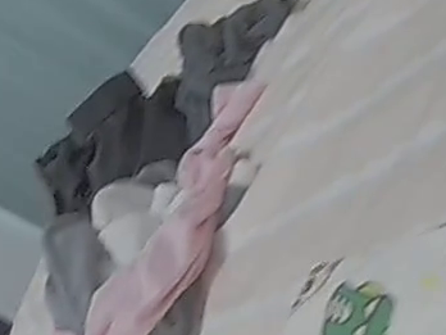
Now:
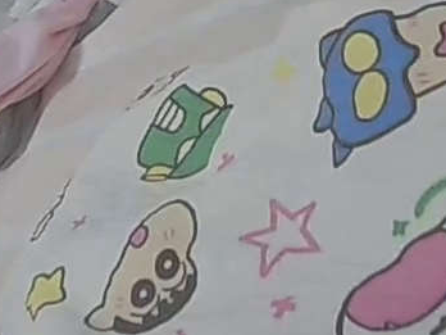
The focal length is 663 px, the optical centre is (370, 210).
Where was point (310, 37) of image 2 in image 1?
[443, 254]
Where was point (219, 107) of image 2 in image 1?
[378, 299]
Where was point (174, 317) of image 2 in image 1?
out of view
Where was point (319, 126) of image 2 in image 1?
out of view
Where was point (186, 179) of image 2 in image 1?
out of view
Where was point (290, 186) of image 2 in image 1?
out of view
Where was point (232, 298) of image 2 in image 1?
out of view
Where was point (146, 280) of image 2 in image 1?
out of view
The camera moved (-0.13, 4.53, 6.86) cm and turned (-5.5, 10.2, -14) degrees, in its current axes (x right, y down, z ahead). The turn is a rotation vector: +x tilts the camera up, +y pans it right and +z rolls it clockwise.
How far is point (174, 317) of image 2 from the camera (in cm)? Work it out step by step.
Match in image 1: out of view, so can't triangulate
Estimated depth ≈ 18.6 cm
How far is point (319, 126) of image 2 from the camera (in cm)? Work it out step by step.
Match in image 1: out of view, so can't triangulate
Estimated depth ≈ 18.1 cm
